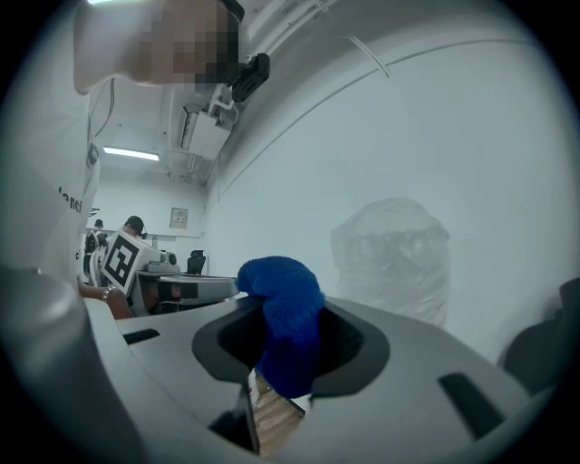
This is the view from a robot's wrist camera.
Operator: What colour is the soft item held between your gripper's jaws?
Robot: Blue
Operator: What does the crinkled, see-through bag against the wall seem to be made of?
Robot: Clear plastic
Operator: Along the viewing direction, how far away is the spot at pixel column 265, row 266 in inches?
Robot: Close to 3 in.
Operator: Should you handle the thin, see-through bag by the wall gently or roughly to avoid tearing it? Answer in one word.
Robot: Gently
